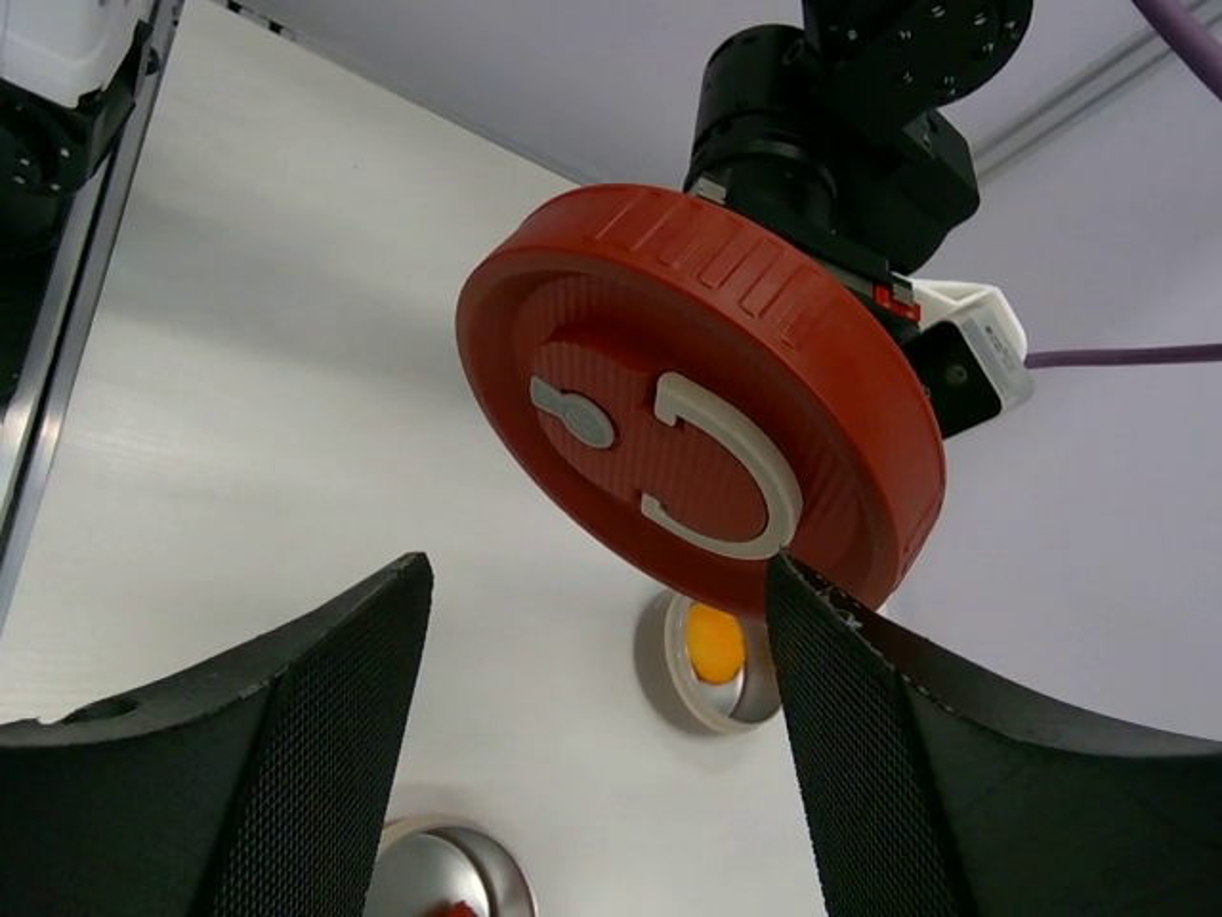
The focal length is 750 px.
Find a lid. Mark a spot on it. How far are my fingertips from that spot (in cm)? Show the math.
Where the fingertips would meet: at (592, 566), depth ≈ 14.9 cm
Lid: at (680, 377), depth ≈ 14.9 cm
Ahead = object depth − fingertip depth = 14.9 − 14.9 = 0.0 cm
Right of the fingertips ≈ 1.8 cm
Down from the fingertips ≈ -3.8 cm
Total distance = √(ahead² + right² + down²) = √(0.0² + 1.8² + (-3.8)²) = 4.2 cm
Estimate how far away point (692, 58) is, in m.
0.660
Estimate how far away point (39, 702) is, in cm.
33.4
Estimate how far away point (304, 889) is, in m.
0.087
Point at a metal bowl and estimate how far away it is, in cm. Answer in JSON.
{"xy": [434, 864], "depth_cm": 40.0}
